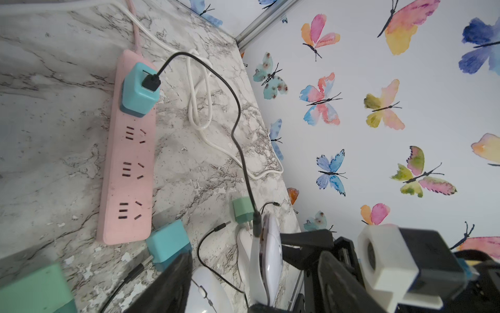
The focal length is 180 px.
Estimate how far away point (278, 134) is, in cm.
65.8
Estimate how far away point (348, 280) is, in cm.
7.2
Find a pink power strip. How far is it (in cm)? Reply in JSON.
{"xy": [124, 225], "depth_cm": 18.1}
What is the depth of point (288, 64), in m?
0.595
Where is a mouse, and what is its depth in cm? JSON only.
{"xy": [207, 297], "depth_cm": 23.9}
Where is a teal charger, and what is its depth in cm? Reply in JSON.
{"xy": [139, 99], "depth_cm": 19.1}
